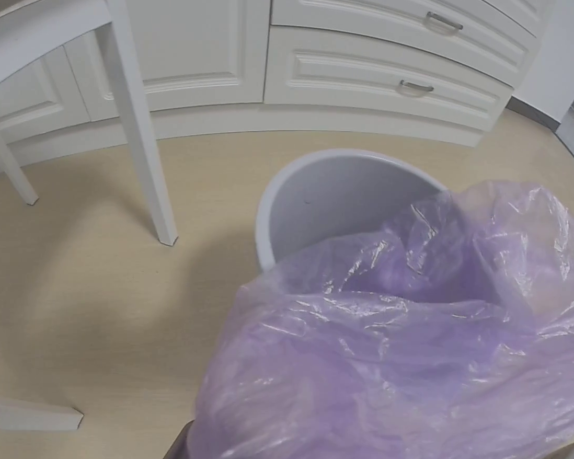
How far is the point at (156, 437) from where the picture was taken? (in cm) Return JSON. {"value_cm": 25.0}
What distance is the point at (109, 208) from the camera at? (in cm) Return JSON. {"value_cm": 46.9}
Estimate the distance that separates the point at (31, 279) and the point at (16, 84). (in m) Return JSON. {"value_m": 0.426}
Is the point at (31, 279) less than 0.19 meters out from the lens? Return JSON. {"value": false}
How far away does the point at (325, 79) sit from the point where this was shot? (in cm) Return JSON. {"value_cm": 62.7}
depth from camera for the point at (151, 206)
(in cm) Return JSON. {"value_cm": 36.9}
